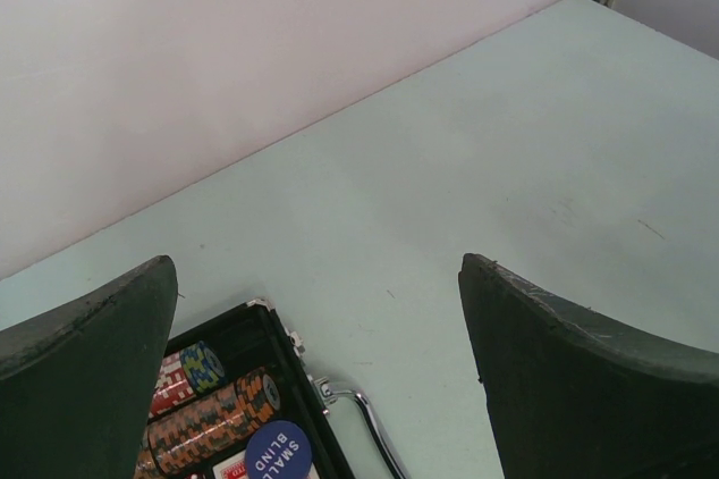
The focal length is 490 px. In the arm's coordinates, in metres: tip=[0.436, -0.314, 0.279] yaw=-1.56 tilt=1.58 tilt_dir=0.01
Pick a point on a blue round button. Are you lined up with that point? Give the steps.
Blue round button: pixel (278, 447)
Going straight down, the gripper lands at: (372, 468)
Gap right in the image ~ -0.063 m
Gap up in the image ~ 0.009 m
Image right, in the arm's axes = (cos(yaw), sin(yaw)) = (cos(-1.56), sin(-1.56)) = (0.011, -1.000)
Image up, in the arm's axes = (-sin(yaw), cos(yaw)) = (1.000, 0.011)
Move = gap right * image right + gap up * image up = -0.063 * (0.011, -1.000) + 0.009 * (1.000, 0.011) = (0.008, 0.063) m
Goal = tip + move = (0.436, -0.314) + (0.008, 0.063) = (0.444, -0.251) m
Length of the move = sqrt(0.008**2 + 0.063**2) = 0.064 m
Lined up (within 0.02 m)? 0.064 >= 0.02, so no
